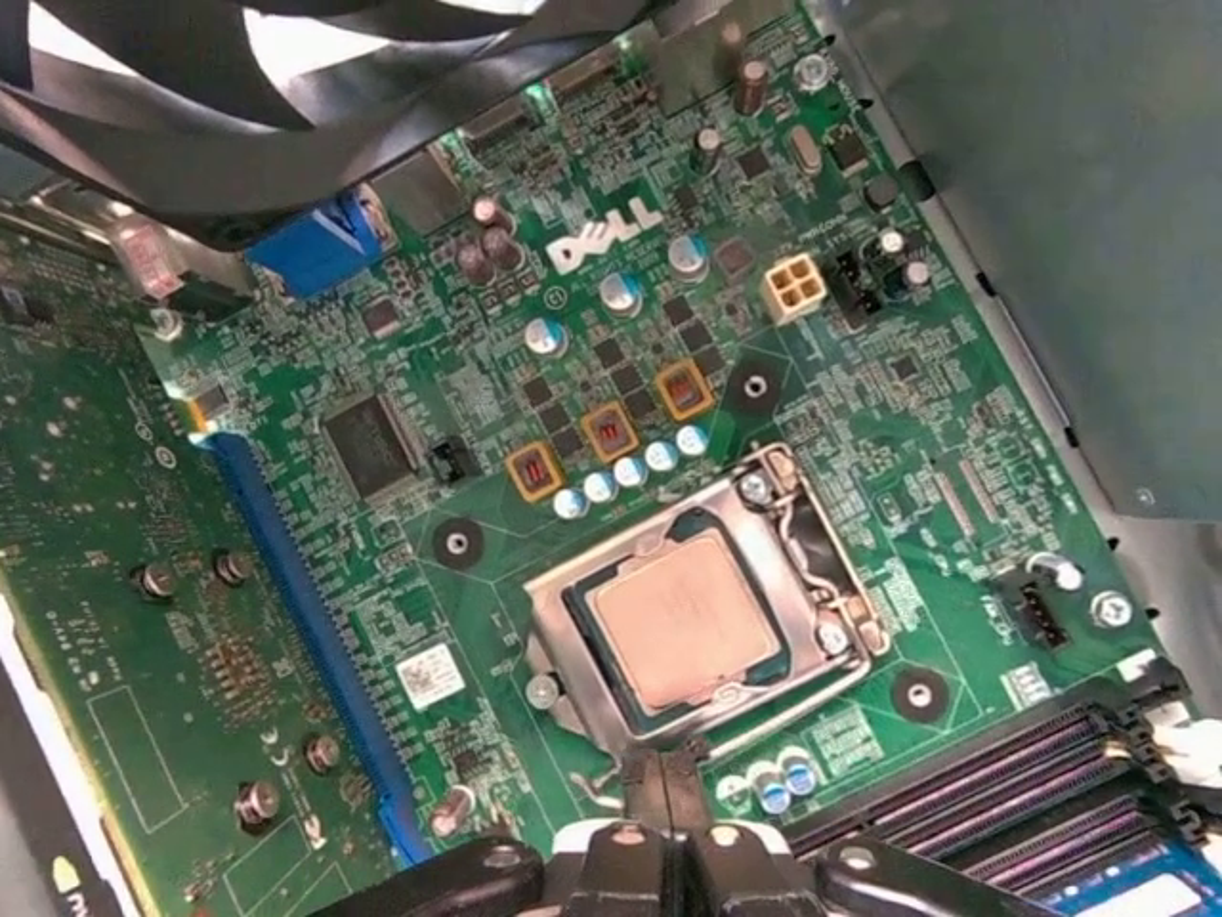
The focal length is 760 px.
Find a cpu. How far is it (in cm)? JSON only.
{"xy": [678, 633], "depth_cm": 16.0}
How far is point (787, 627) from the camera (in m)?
0.160
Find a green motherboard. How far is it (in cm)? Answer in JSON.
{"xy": [172, 633], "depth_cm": 12.7}
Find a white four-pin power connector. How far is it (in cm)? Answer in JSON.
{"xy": [793, 291], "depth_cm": 15.5}
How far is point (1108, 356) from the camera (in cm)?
14.3
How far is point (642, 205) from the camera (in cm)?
16.9
